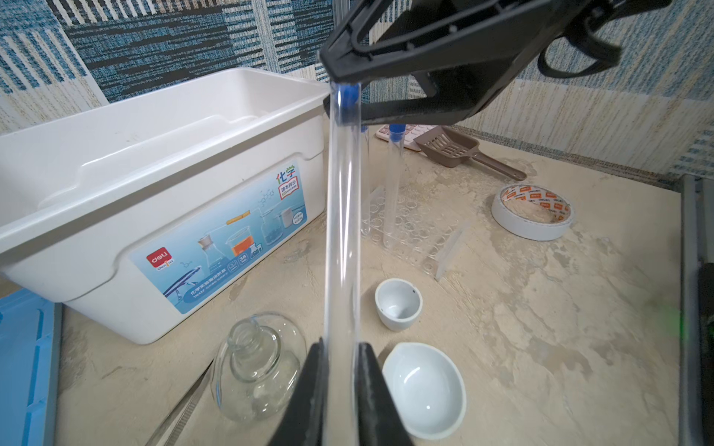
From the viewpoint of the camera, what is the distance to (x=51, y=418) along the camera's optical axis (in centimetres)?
22.3

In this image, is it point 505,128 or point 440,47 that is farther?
point 505,128

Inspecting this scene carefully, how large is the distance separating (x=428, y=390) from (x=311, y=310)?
13.6 centimetres

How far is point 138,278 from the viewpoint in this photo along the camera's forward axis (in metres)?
0.221

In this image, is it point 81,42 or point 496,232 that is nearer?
point 496,232

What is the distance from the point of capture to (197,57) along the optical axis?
0.506 meters

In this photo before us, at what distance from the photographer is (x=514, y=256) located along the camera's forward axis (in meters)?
0.312

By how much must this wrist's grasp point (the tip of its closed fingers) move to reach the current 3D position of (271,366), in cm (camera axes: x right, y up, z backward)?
(-5.3, -5.6, -9.4)

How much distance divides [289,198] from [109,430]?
0.258 metres

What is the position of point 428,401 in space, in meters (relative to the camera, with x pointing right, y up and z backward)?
(0.071, -0.143, -0.205)

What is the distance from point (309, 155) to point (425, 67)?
0.223 meters

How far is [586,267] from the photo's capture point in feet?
0.961

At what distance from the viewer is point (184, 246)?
239 mm

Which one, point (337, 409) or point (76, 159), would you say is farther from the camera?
point (76, 159)

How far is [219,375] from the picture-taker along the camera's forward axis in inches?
9.43

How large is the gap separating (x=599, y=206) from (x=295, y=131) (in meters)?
0.441

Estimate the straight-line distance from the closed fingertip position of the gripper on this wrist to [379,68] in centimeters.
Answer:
10.7

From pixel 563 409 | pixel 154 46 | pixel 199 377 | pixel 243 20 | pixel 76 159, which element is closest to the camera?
pixel 563 409

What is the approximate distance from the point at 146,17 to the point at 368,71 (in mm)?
552

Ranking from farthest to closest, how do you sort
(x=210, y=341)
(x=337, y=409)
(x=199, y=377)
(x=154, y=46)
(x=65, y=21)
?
(x=154, y=46), (x=65, y=21), (x=210, y=341), (x=199, y=377), (x=337, y=409)

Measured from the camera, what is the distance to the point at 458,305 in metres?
0.273

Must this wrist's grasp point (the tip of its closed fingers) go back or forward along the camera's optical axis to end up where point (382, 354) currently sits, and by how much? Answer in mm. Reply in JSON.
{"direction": "forward", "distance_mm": 149}

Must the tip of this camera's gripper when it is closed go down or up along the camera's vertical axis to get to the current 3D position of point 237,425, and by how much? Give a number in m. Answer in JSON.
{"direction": "down", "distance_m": 0.117}

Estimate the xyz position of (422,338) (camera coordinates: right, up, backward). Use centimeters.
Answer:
(8.0, -11.6, -25.1)

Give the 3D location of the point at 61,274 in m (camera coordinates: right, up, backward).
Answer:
(-0.201, -0.040, -0.178)

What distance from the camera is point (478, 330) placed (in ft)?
0.828

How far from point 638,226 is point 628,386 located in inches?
8.90
